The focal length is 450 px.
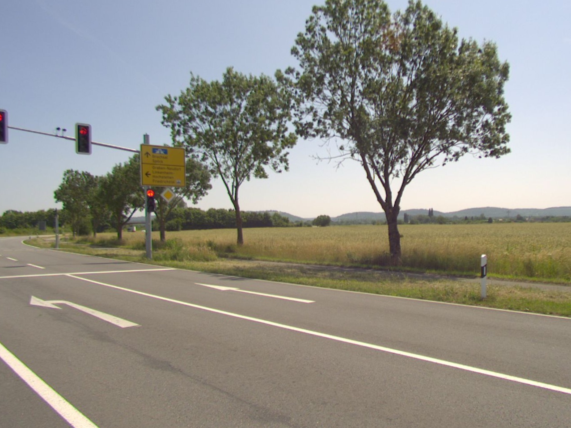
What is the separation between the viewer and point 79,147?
21151 millimetres

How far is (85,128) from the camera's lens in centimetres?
2127

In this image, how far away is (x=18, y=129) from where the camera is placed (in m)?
20.0

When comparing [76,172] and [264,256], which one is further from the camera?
[76,172]

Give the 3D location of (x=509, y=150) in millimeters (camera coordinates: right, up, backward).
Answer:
(10661, 2970, -20346)

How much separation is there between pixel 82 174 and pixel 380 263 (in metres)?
57.2

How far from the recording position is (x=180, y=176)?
23.9 meters

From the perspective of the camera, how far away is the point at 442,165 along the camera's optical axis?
1830cm

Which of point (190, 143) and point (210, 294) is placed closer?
point (210, 294)

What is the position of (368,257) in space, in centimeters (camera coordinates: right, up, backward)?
(424, -214, -2232)

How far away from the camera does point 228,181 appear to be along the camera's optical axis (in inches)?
1293

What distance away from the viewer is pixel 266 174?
120 ft

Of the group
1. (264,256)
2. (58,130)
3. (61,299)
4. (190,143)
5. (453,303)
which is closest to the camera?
(453,303)

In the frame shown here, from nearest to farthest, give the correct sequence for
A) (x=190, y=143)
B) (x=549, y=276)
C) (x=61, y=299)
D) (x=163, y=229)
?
(x=61, y=299) → (x=549, y=276) → (x=190, y=143) → (x=163, y=229)

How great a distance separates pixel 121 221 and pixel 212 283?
46570 millimetres

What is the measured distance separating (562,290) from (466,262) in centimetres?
631

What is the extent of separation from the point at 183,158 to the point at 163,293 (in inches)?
550

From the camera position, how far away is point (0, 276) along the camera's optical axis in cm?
1559

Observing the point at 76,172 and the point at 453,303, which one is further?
the point at 76,172

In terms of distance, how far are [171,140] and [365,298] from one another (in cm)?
2655

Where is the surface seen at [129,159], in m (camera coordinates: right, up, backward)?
(-13.79, 4.67, -41.57)

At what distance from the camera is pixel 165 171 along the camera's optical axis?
2346cm

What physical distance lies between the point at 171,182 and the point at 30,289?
12190 mm
